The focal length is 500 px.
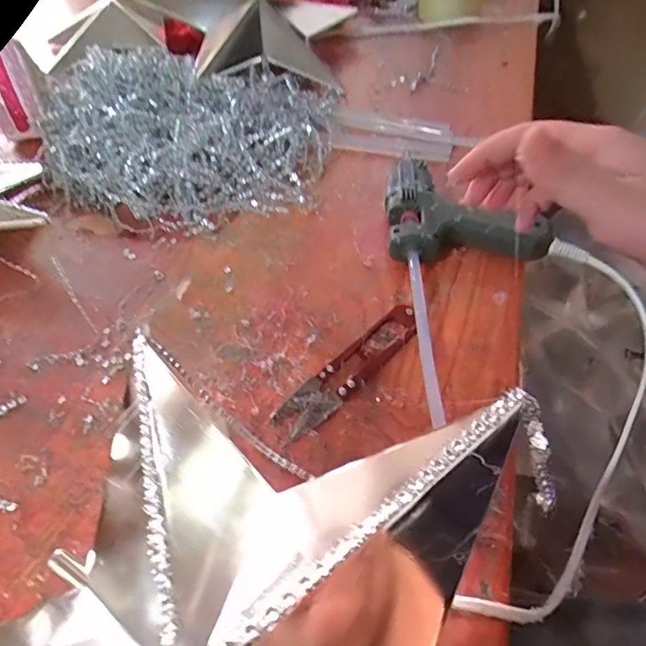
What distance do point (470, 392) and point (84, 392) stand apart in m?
0.231

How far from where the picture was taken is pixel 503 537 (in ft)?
0.788

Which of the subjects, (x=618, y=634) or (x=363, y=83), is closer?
(x=618, y=634)

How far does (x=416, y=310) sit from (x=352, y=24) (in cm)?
46.6

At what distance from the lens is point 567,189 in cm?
24.2

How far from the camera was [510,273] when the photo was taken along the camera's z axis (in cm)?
35.4

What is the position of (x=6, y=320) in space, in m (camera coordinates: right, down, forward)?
(-0.219, -0.002, 0.349)

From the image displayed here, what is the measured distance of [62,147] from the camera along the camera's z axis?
44.3cm

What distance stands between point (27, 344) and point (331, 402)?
209 millimetres

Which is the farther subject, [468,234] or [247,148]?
[247,148]

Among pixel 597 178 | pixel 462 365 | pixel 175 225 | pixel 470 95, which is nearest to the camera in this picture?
pixel 597 178

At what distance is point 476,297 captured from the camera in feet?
1.122

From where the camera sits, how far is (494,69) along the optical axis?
0.516 meters

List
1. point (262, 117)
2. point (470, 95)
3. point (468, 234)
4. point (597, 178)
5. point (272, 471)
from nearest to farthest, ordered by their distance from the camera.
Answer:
point (597, 178)
point (272, 471)
point (468, 234)
point (262, 117)
point (470, 95)

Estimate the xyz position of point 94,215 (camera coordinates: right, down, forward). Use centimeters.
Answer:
(-18.9, -8.9, 41.8)

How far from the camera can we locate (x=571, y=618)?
0.333 meters

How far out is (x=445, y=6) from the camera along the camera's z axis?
628 millimetres

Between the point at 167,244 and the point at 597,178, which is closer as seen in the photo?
the point at 597,178

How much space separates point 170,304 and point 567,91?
0.843m

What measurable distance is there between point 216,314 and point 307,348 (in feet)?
0.234

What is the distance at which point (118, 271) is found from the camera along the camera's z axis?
376 mm

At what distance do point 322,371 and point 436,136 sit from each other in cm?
27.0

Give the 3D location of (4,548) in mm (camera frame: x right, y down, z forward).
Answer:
(-159, 112, 251)
